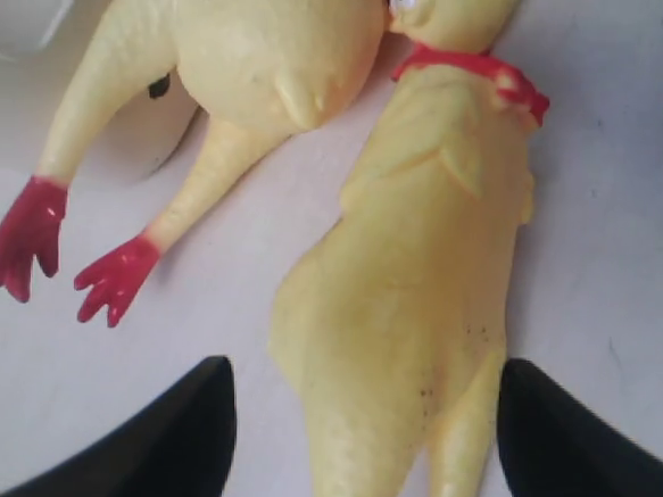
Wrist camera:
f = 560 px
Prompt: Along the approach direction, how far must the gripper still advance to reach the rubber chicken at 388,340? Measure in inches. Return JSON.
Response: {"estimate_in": 1.1}

